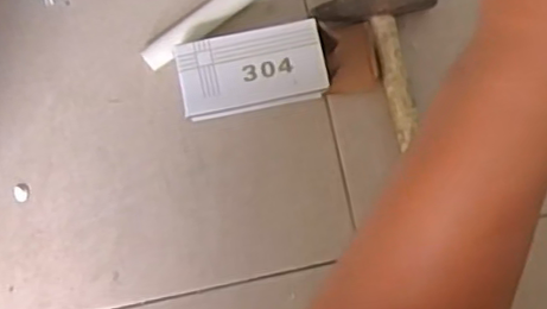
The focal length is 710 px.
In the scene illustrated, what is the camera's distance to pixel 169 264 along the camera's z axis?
1.844 feet

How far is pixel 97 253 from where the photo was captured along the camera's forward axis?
1.843ft

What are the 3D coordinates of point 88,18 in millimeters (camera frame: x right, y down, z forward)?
(-150, -110, 561)

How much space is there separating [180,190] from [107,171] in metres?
0.06

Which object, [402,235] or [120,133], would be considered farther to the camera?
[120,133]

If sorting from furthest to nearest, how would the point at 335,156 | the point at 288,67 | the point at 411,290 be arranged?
1. the point at 335,156
2. the point at 288,67
3. the point at 411,290

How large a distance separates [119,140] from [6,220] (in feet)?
0.36

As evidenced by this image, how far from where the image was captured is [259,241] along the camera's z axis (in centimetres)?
57.1

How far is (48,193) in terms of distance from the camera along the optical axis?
56.1 cm

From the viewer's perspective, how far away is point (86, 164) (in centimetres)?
56.1

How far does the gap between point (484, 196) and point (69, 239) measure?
0.40 meters

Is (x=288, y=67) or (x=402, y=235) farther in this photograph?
(x=288, y=67)

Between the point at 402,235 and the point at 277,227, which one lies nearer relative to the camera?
the point at 402,235

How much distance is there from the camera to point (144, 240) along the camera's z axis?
0.56 m

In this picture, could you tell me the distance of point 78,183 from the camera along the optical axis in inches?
22.05

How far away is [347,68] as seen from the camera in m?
0.57

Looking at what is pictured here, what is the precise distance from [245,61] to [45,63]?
168mm

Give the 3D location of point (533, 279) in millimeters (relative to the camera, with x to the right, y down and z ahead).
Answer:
(204, 98, 572)

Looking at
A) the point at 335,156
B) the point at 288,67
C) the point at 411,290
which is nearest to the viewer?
the point at 411,290

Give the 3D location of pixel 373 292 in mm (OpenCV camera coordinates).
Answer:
(36, 50, 259)

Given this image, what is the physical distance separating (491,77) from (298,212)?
13.88 inches

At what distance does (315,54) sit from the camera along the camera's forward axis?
52.3 cm
